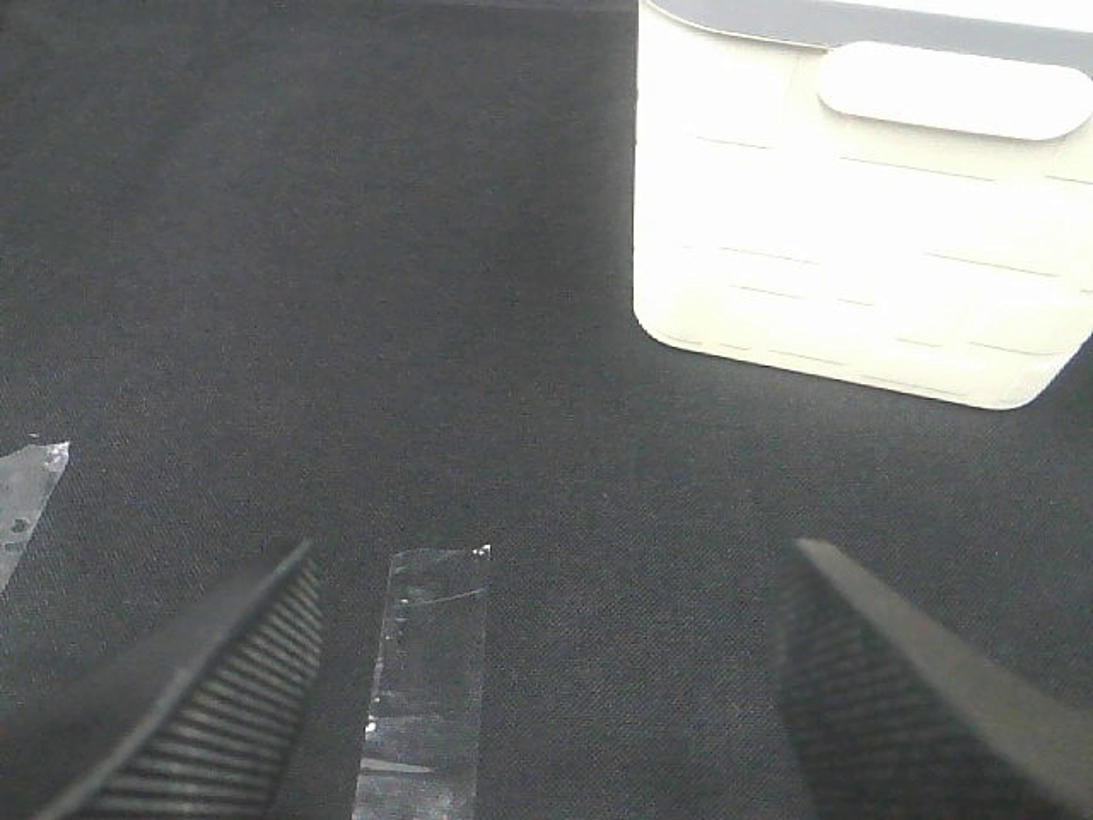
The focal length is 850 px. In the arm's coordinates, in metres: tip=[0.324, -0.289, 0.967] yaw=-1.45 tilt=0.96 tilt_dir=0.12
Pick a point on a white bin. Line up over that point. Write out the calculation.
White bin: pixel (863, 205)
Spot straight below the gripper: below the image
Gap right in the image: about 0.131 m
Gap up in the image: about 0.209 m
Image right, in the arm's axes = (cos(yaw), sin(yaw)) = (cos(-1.45), sin(-1.45)) = (0.121, -0.993)
Image up, in the arm's axes = (-sin(yaw), cos(yaw)) = (0.993, 0.121)
Move = gap right * image right + gap up * image up = 0.131 * (0.121, -0.993) + 0.209 * (0.993, 0.121) = (0.223, -0.105) m
Goal = tip + move = (0.324, -0.289) + (0.223, -0.105) = (0.547, -0.394) m
Length of the move = sqrt(0.223^2 + (-0.105)^2) = 0.246 m
Lined up to begin with (within 0.02 m)? 0.246 >= 0.02, so no
